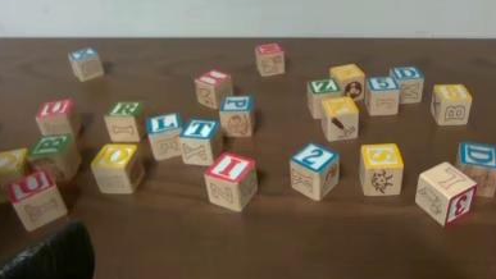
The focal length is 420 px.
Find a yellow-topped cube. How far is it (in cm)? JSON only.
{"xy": [118, 163], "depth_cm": 33.6}
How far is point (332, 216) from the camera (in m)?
0.319
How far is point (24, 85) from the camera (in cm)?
52.6
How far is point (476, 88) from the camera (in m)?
0.475
